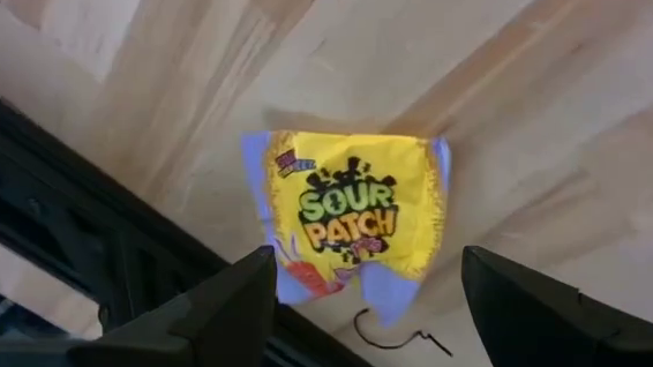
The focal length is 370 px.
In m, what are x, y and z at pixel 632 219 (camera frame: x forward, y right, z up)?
(0.132, 0.113, -0.013)

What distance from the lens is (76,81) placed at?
0.511 ft

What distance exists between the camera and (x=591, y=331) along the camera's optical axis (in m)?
0.058

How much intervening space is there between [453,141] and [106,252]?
164 millimetres

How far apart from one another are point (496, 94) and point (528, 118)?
14 mm

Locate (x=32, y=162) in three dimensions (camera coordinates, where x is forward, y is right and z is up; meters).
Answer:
(0.168, -0.130, 0.009)

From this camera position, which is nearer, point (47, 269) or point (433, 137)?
point (433, 137)

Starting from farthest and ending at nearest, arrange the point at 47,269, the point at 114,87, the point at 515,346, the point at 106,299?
the point at 47,269 → the point at 106,299 → the point at 114,87 → the point at 515,346

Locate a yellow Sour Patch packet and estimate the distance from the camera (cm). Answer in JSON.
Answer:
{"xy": [351, 221], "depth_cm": 14.0}

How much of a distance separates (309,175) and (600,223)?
0.111 meters

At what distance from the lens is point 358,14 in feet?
0.378

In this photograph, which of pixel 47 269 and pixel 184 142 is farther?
pixel 47 269

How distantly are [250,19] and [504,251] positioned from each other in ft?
0.438

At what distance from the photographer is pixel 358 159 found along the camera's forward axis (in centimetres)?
13.0

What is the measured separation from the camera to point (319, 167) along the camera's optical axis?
0.134 metres

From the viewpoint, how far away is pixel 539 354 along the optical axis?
0.230 ft

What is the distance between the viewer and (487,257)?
0.093 metres

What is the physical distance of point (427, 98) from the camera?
0.125m
